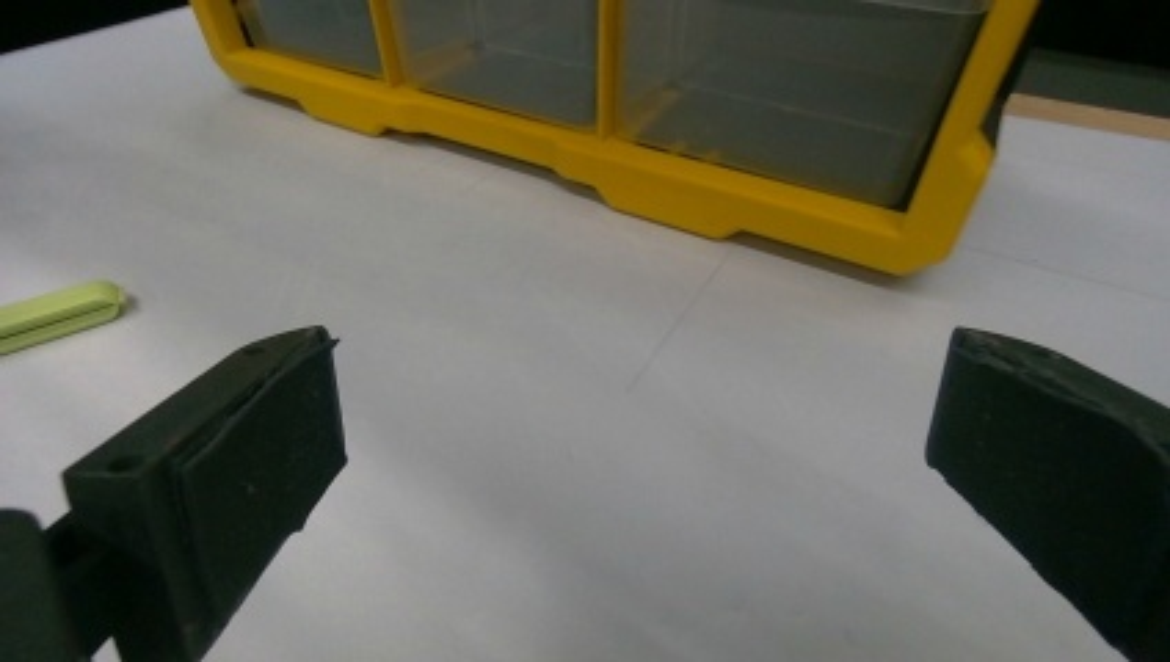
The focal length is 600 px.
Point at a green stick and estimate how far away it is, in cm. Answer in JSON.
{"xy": [56, 315], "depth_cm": 19.9}
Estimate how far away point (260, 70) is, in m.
0.33
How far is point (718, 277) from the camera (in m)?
0.23
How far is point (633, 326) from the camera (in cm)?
20.6
